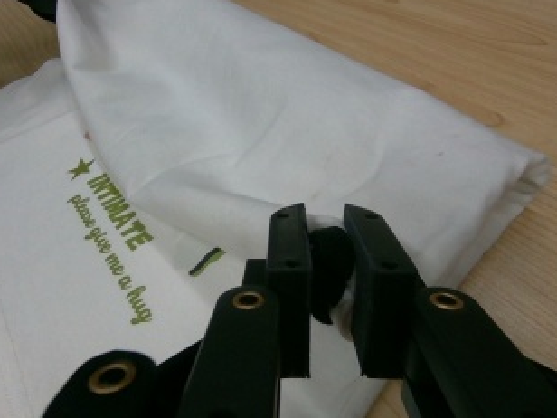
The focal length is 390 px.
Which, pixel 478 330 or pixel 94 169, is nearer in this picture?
pixel 478 330

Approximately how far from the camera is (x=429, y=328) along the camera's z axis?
63mm

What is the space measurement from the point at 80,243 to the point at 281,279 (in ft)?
0.513

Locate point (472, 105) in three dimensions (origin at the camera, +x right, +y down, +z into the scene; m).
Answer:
(0.095, -0.051, 0.190)

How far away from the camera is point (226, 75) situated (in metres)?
0.213

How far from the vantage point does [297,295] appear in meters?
0.074

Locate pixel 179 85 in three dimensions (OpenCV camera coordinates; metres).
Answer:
(-0.058, -0.072, 0.232)

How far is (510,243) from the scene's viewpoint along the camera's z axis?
0.144m

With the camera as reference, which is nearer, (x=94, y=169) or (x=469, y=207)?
(x=469, y=207)

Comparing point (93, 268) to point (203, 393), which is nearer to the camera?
point (203, 393)

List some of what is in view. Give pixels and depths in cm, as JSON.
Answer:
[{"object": "cloth", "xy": [266, 111], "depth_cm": 19.3}]

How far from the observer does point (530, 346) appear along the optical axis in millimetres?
124

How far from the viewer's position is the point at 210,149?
7.90 inches

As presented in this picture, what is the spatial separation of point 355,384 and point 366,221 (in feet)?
0.184

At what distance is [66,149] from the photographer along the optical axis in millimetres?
246

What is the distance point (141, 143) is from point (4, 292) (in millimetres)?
97

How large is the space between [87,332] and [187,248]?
0.173ft

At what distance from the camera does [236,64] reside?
8.28 inches
